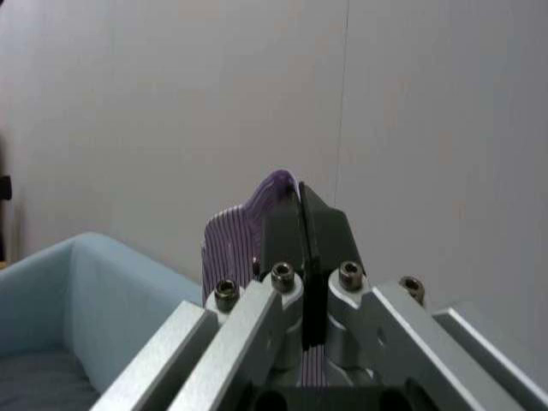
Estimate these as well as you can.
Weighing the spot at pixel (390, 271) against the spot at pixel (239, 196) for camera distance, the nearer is the spot at pixel (390, 271).
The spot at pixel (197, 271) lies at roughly 86 cm from the camera.
